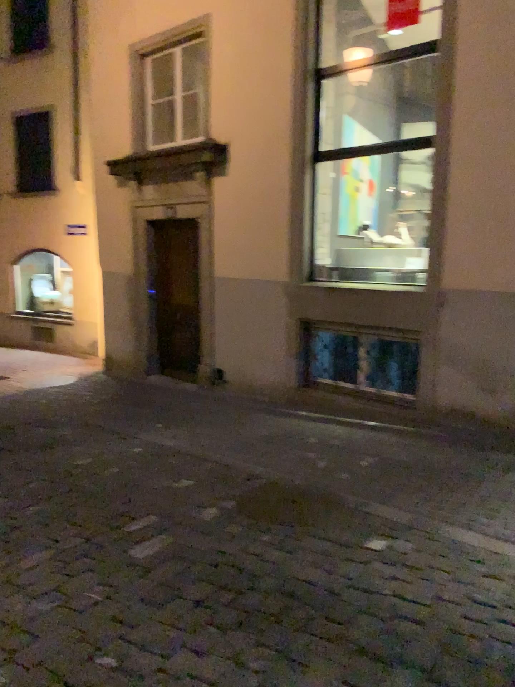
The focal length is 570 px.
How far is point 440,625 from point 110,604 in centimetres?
141

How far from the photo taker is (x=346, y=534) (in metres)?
3.23

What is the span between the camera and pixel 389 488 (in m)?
3.91

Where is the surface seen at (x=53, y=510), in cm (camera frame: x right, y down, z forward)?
(-130, 111, 364)

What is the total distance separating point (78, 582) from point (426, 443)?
3153 mm

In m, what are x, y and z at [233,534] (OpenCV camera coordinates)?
(-0.13, 1.13, 3.26)

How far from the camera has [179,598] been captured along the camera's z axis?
2.57 metres

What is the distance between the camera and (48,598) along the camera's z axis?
2.58 metres

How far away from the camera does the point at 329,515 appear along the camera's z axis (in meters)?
3.50

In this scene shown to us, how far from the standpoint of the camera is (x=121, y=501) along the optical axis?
3758 mm

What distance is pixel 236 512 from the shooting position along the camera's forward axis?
3.57 meters

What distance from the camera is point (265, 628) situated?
232 centimetres

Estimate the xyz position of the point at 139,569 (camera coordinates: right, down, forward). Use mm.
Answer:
(-584, 1162, 2842)

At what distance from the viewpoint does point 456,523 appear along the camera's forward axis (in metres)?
3.35

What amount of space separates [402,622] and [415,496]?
58.6 inches
